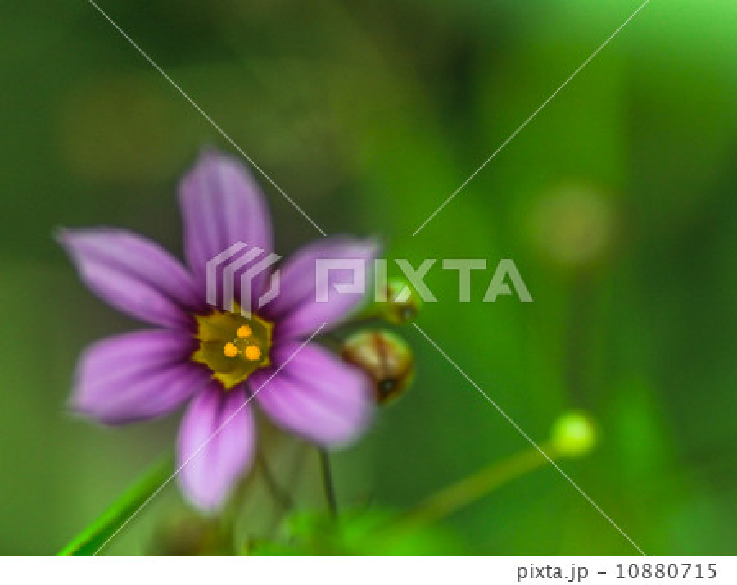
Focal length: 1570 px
the purple flower depth from viewpoint = 74 mm
the purple flower width, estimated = 15 mm
